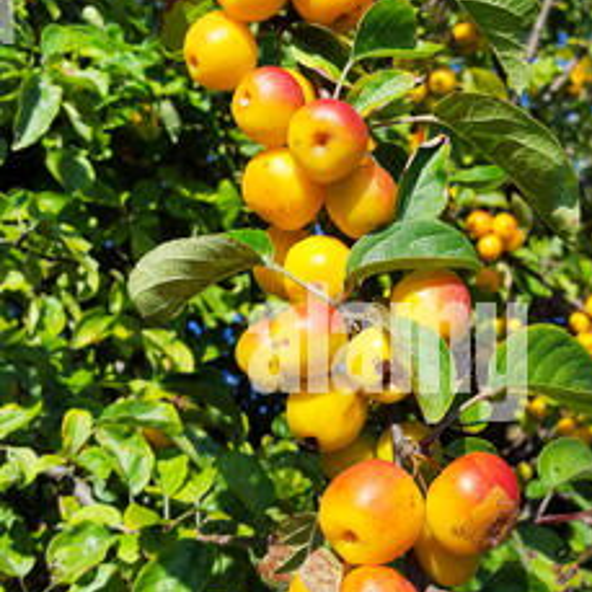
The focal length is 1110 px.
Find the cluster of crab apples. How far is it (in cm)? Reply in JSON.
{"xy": [347, 337], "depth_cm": 35.4}
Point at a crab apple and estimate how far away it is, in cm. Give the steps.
Location: (370, 513)
Endpoints: (332, 544), (414, 482)
Size in the image = √((414 - 332)² + (544 - 482)²) = 103 px
Real size ≈ 3.1 cm
Distance from the camera = focal length · real size / size in the image = 1110 · 3.1 / 103 = 33.4 cm
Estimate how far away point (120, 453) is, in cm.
51.3
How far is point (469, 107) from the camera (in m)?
0.37
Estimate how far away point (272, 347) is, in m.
0.35
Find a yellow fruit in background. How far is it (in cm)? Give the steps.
Location: (218, 50)
Endpoints: (213, 14), (226, 89)
Size in the image = √((226 - 213)² + (89 - 14)²) = 76 px
Real size ≈ 2.6 cm
Distance from the camera = focal length · real size / size in the image = 1110 · 2.6 / 76 = 38.0 cm
